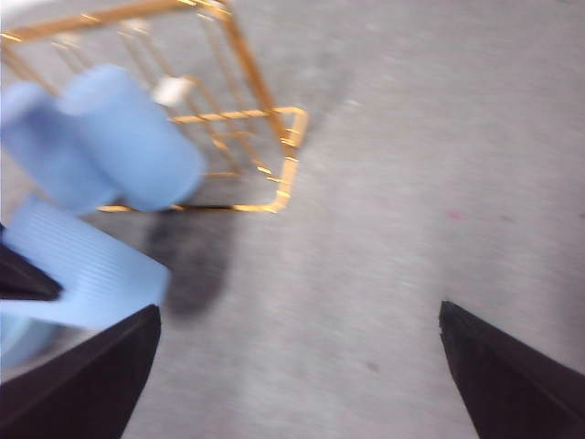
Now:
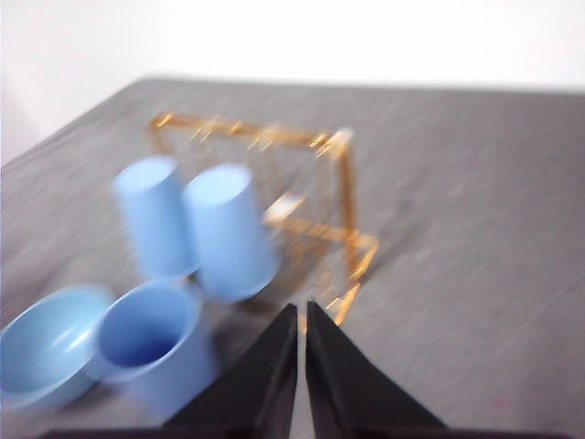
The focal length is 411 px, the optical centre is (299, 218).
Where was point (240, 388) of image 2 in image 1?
on the gripper
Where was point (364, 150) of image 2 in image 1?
[267, 12]
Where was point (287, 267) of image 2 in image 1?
[217, 162]
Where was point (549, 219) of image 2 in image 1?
[471, 27]
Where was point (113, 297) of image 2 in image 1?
hidden
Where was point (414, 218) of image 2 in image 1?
[335, 70]
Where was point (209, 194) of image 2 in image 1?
[86, 99]
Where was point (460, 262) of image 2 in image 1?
[389, 101]
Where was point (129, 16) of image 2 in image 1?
out of view
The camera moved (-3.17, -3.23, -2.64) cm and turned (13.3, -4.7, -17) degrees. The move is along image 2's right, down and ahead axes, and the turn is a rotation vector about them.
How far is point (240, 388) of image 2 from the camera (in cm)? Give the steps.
Match in image 1: it moves with the camera, so can't triangulate
Depth ≈ 7.8 cm
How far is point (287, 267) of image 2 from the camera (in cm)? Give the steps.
Match in image 1: (217, 162)
Lens distortion: small
With the camera's turn undone = (217, 162) rotated by (-13.3, 4.7, 17) degrees = (257, 240)
Parallax in x = 257 − 287 = -30 px
Pixels from centre = 257 − 299 = -42 px
Depth = (focal length × move right − pixels from centre × move ahead) ÷ parallax = (411 × (-3.17) − (-42) × (-2.64)) ÷ (-30) = (-1302.87 − 110.88) ÷ (-30) = -1413.75 ÷ (-30) = 47.1 cm
